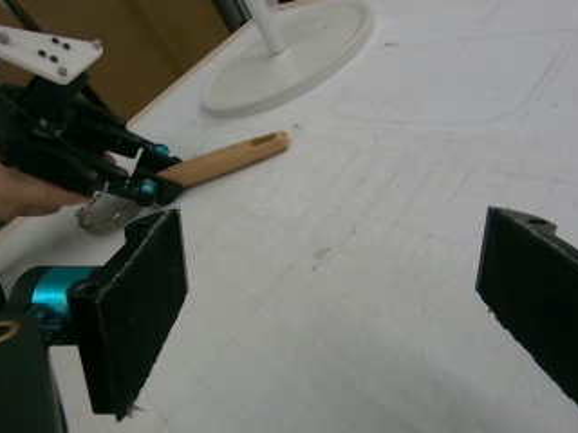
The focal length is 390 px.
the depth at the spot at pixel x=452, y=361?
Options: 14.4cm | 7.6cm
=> 14.4cm
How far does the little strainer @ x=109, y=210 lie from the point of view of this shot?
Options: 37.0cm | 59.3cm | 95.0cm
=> 37.0cm
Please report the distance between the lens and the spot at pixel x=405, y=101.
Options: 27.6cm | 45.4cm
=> 27.6cm
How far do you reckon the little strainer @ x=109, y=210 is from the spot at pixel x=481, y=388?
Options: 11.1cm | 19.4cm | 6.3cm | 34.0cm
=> 34.0cm
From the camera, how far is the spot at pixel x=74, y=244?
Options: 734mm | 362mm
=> 362mm
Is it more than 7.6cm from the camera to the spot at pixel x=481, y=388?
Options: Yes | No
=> Yes
